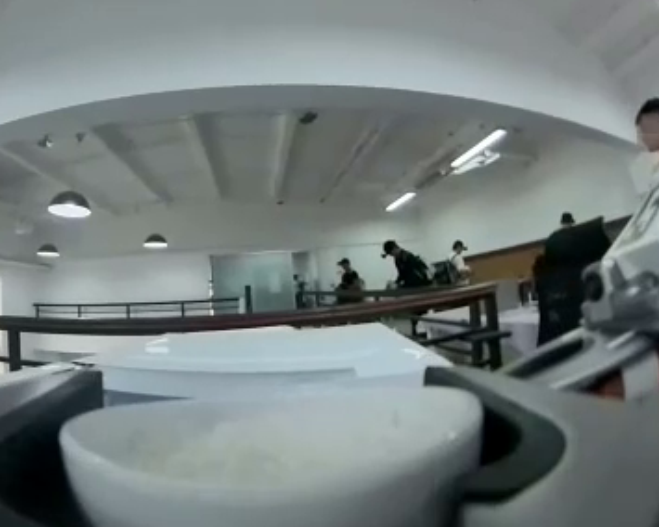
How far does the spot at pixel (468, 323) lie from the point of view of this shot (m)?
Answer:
1.658 meters.
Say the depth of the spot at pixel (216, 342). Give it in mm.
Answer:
443 millimeters.
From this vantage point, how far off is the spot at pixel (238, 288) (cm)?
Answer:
534.9 centimeters.
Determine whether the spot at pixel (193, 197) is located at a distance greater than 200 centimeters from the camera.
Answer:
Yes.
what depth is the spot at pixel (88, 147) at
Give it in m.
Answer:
2.919 meters.
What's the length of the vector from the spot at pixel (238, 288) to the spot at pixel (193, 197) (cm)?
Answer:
205.1 centimeters.
